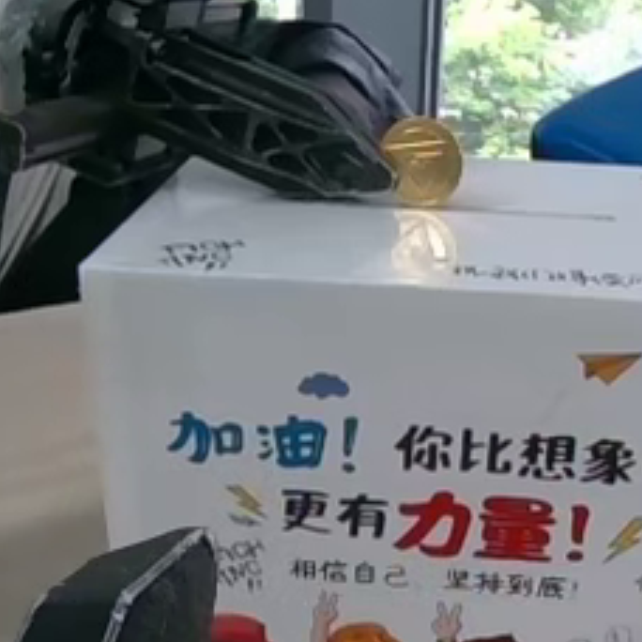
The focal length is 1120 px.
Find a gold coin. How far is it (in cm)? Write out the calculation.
Position in the image: (420, 147)
Edge pixels: (410, 120), (442, 204)
Span in pixels = sqrt((442 - 410)^2 + (204 - 120)^2) = 90 px
Real span ≈ 2.4 cm
Depth = focal length * real span / span in pixels = 1120 * 2.4 / 90 = 29.9 cm
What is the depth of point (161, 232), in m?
0.279
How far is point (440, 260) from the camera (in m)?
0.264
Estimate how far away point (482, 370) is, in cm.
25.4
